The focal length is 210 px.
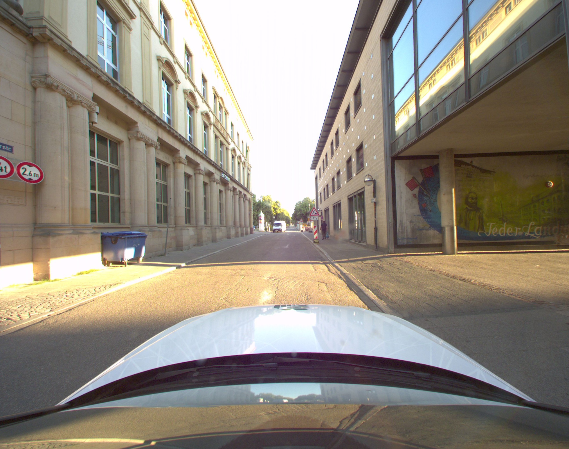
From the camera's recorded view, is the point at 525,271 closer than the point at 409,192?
Yes

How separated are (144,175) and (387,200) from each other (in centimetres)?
1144

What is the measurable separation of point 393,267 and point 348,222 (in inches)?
366

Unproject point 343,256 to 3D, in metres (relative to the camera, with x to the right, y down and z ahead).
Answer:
(2.51, 1.50, 9.73)

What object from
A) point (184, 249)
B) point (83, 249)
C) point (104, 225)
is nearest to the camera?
point (83, 249)

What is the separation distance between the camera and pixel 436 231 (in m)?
9.27

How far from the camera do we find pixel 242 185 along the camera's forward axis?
29.7m

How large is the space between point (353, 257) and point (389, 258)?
55.4 inches

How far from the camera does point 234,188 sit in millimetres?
27544

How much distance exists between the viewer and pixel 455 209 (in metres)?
8.57

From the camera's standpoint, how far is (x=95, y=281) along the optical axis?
6.27 meters

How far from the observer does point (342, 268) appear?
7.27 meters

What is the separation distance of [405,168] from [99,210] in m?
13.0

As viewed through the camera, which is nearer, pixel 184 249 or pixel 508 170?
pixel 508 170

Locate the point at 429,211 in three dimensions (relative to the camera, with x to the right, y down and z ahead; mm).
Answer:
(6156, -519, 9269)

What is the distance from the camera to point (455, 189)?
929 centimetres

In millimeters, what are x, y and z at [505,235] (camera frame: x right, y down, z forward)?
(9369, 537, 9206)

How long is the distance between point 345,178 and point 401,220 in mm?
7722

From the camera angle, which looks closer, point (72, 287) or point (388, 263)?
point (72, 287)

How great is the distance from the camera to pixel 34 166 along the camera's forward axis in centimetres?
603

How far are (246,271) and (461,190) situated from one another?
969cm

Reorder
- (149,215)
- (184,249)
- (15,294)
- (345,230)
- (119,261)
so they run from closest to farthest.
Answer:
(15,294) < (119,261) < (149,215) < (184,249) < (345,230)

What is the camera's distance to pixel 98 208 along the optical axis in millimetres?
8666
